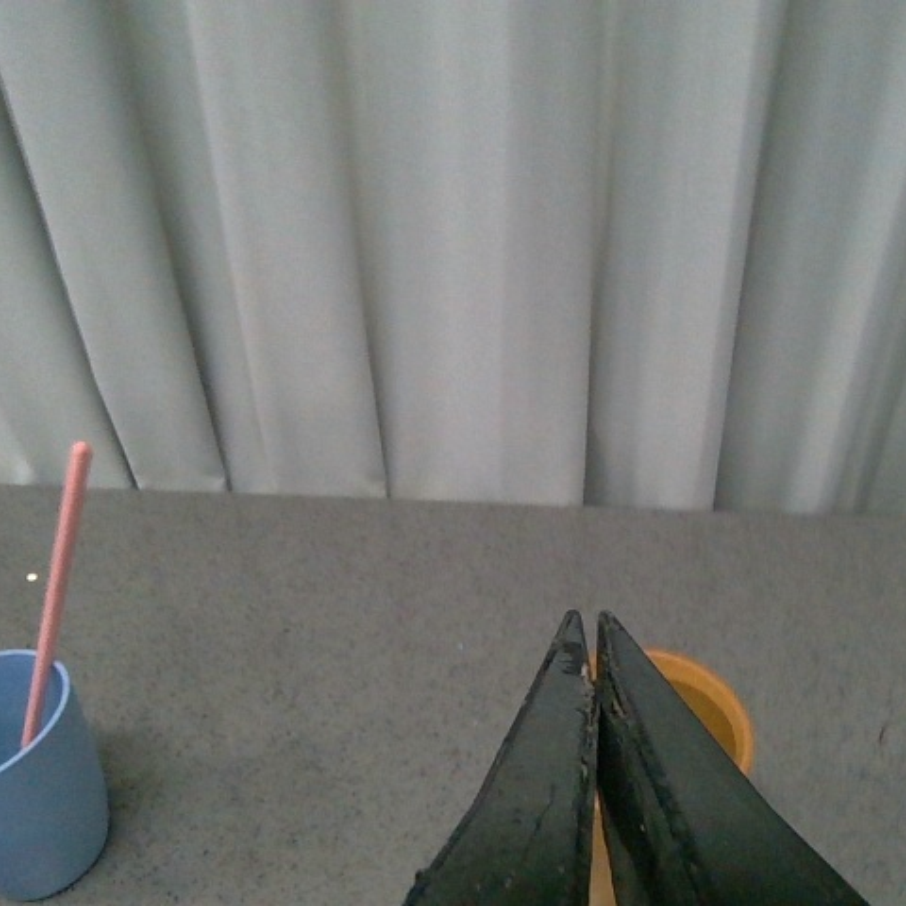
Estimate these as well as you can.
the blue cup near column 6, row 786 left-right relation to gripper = Left
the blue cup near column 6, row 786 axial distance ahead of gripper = 121 millimetres
